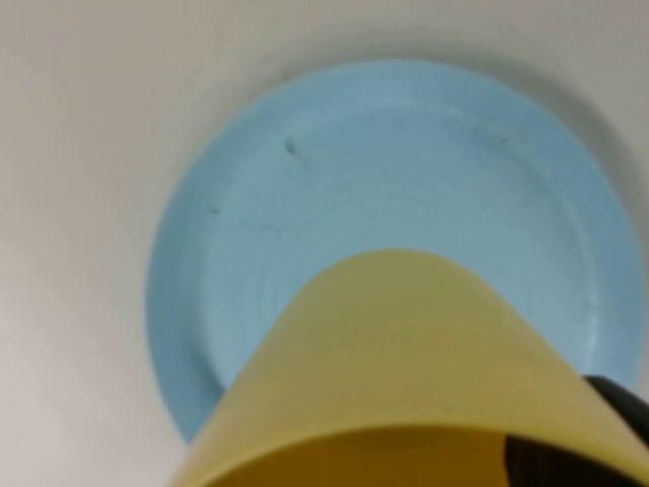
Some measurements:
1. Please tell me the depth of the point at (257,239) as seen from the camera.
259 millimetres.
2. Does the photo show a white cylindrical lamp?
No.
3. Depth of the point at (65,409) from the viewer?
276 millimetres.
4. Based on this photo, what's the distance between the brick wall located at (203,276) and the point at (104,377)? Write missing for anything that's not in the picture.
missing
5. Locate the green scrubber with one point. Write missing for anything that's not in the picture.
missing
